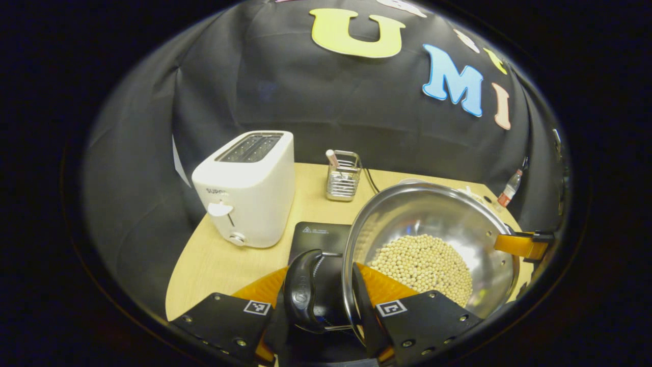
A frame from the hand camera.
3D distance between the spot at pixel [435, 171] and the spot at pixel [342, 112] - 0.527 m
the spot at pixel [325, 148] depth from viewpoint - 0.569 m
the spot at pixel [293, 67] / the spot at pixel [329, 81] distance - 0.129 m
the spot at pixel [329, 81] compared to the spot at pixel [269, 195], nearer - The spot at pixel [269, 195]
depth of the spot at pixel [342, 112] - 0.482 m
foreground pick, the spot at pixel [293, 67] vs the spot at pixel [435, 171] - The spot at pixel [293, 67]
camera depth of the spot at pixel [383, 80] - 0.402 m
